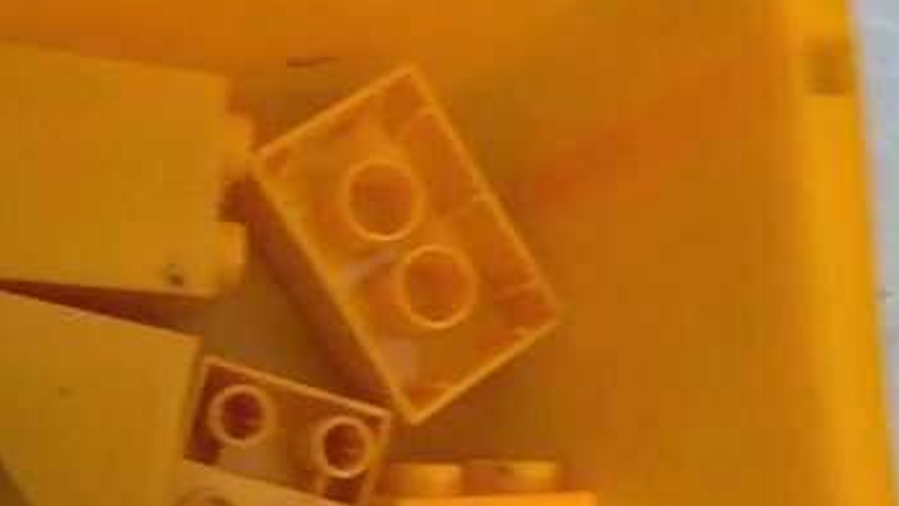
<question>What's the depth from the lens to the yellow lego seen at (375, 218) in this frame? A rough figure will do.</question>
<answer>16 cm</answer>
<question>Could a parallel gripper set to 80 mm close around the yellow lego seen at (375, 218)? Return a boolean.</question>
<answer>true</answer>
